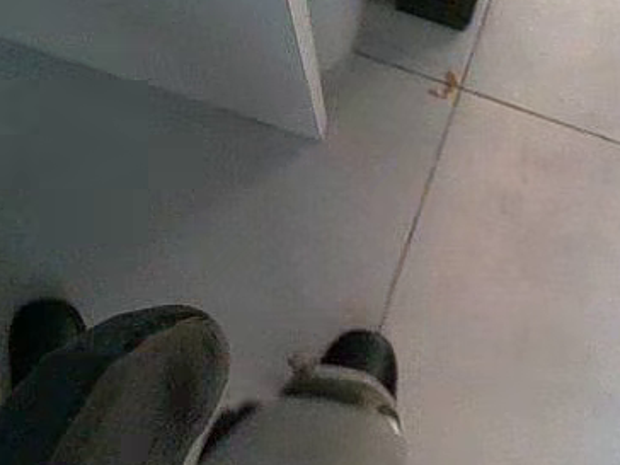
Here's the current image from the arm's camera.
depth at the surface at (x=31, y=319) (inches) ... 25
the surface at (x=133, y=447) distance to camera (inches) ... 3
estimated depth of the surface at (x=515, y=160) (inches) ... 24
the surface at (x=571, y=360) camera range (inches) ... 24
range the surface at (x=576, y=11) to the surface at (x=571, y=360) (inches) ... 13
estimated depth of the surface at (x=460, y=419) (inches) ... 24
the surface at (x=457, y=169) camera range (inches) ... 24
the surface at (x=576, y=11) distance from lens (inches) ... 24
